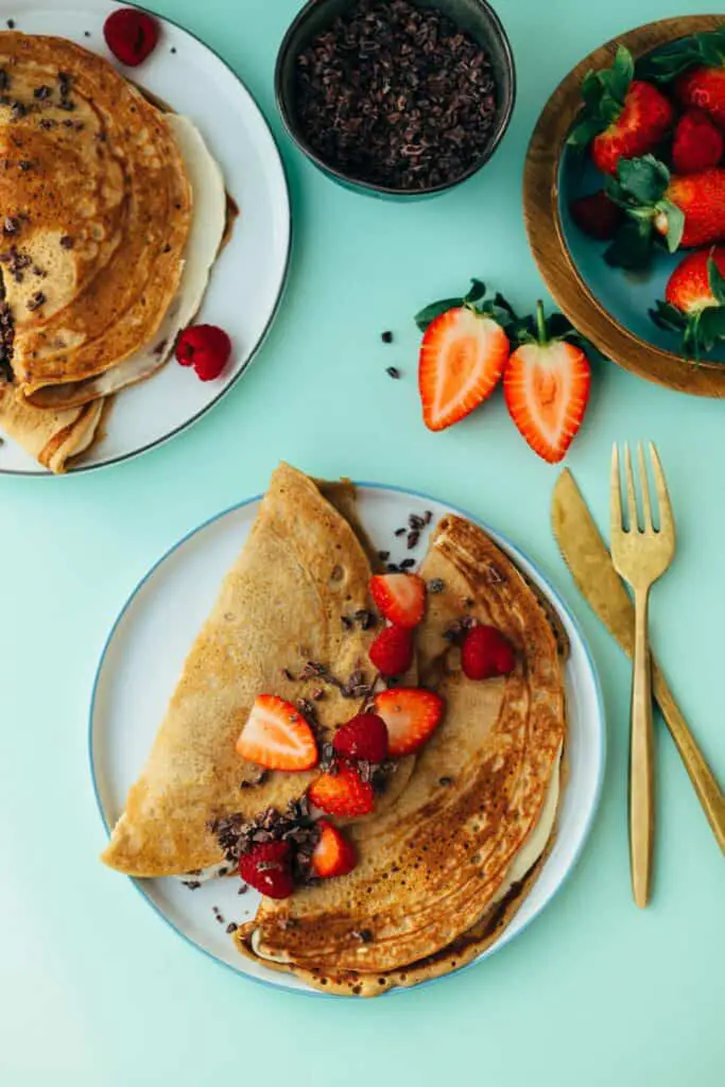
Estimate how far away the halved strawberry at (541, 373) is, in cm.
80.8
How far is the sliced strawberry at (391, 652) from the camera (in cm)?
78.9
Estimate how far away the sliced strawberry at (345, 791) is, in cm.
78.1
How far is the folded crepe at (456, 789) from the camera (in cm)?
80.3
